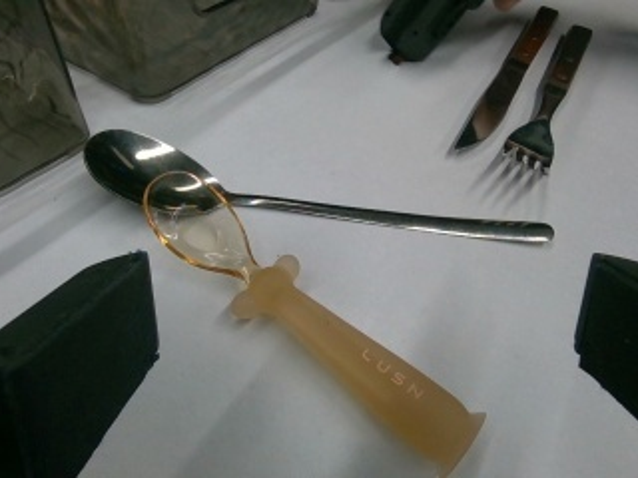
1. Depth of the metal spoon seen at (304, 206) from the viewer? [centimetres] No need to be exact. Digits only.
18
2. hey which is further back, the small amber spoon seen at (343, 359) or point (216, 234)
point (216, 234)
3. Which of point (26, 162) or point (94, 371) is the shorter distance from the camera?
point (94, 371)
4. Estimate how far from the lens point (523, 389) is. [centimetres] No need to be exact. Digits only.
14
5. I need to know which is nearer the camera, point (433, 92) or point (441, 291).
point (441, 291)
